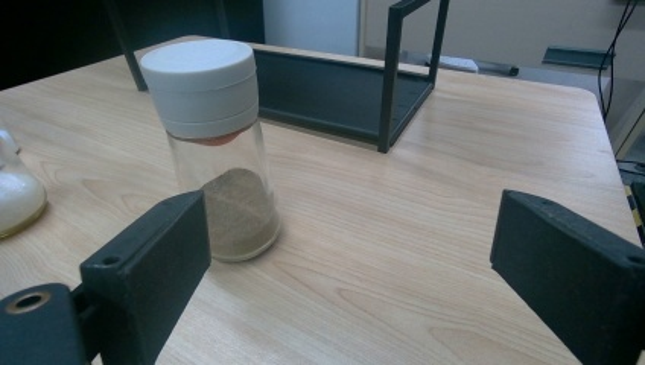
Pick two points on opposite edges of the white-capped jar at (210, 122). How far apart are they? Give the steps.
Real span ≈ 16.0 cm
Opposite edges: (192, 41), (241, 259)
Span in pixels = √((241 − 192)² + (259 − 41)²) = 223 px
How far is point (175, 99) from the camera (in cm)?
18.9
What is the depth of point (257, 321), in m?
0.222
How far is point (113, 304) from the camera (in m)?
0.061
